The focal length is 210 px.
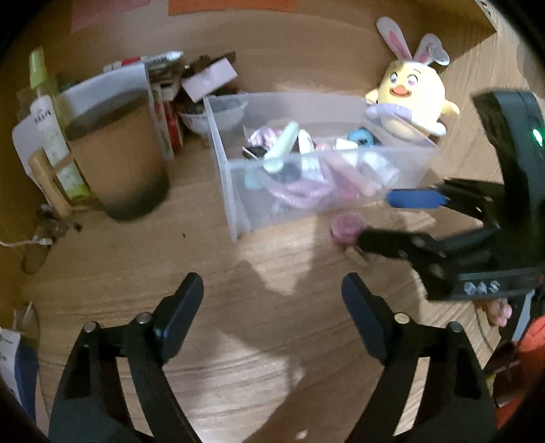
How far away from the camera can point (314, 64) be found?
31.0 cm

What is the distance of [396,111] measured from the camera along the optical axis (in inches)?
11.32

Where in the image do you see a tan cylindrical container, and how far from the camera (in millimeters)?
(116, 160), 134 millimeters

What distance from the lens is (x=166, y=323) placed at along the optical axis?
0.06 meters

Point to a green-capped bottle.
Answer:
(44, 102)

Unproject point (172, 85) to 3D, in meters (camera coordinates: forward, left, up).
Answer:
(0.194, 0.122, 0.165)

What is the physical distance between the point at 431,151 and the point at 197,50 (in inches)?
14.24

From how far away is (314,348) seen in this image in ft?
0.40

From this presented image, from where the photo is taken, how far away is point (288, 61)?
295mm

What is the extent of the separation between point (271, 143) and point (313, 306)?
16.1cm

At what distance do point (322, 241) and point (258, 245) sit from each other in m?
0.06

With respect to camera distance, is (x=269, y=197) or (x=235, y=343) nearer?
(x=235, y=343)

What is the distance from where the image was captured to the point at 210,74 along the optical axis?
222 millimetres

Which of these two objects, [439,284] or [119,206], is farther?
[119,206]

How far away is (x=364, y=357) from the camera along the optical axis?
11.5 cm

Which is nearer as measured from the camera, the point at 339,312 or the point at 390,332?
the point at 390,332

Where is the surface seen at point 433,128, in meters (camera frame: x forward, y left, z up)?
(0.265, -0.288, 0.164)

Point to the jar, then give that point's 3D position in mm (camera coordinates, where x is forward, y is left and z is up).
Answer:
(346, 232), at (169, -62, -10)

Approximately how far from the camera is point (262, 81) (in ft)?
1.03

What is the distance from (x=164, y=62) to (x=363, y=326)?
28.5 cm
